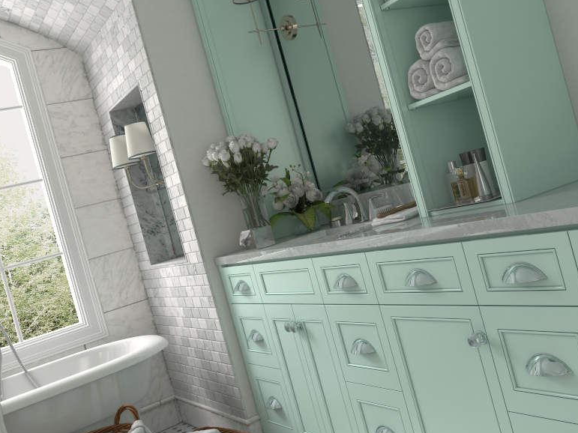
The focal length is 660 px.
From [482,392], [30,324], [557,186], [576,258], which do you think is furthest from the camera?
[30,324]

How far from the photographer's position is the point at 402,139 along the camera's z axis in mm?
2644

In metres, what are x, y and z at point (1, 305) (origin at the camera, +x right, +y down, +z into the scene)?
(-3.83, 1.18, 9.10)

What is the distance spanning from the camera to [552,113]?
2.39 m

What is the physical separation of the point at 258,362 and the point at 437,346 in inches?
60.7

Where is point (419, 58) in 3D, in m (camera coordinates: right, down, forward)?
(0.54, -0.65, 2.70)

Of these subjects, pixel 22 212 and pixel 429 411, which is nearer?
pixel 429 411

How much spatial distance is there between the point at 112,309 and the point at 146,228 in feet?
2.09

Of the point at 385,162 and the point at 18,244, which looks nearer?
the point at 385,162

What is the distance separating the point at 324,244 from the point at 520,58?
107cm

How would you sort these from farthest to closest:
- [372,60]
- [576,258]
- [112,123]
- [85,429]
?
1. [112,123]
2. [85,429]
3. [372,60]
4. [576,258]

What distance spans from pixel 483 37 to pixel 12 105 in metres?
8.52

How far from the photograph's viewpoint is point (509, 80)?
230cm

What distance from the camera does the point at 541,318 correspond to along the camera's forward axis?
1.90 m

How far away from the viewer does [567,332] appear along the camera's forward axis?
184cm

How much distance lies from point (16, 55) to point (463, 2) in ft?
11.3

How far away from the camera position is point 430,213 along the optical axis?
2.63 m

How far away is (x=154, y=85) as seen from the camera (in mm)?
3778

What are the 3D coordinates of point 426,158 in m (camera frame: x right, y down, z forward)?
(0.55, -0.23, 2.66)

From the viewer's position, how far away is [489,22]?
2280mm

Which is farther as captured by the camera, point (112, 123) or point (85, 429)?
point (112, 123)

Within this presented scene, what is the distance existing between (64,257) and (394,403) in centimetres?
281

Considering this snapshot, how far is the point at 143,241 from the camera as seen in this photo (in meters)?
4.64
